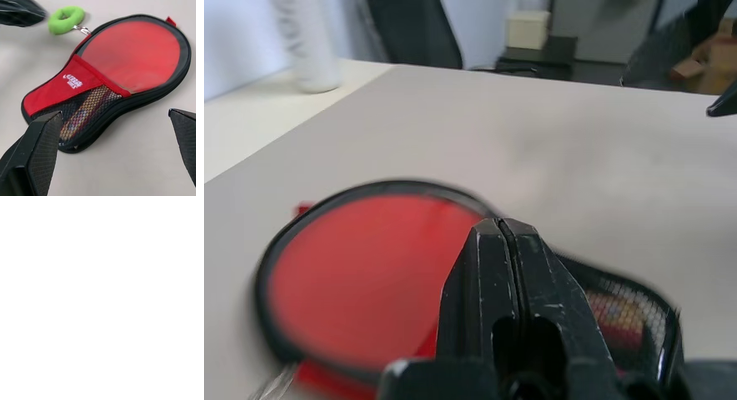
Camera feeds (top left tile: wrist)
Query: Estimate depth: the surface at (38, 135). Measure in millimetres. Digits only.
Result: 71
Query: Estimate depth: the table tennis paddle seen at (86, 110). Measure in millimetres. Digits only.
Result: 221
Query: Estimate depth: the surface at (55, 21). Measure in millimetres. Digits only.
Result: 327
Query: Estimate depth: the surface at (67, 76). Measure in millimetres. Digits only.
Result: 254
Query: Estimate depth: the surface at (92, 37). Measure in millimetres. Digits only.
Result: 292
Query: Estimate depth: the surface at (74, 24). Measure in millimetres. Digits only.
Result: 327
